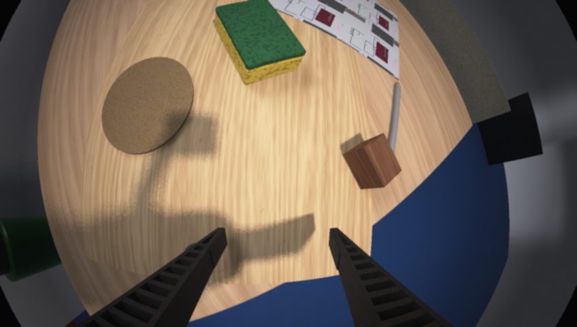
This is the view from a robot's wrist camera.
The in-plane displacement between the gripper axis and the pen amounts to 5 inches to the right and 4 inches up.
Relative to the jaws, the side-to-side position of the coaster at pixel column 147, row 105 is 4 inches to the left.
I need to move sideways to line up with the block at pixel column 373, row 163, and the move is 3 inches to the right.
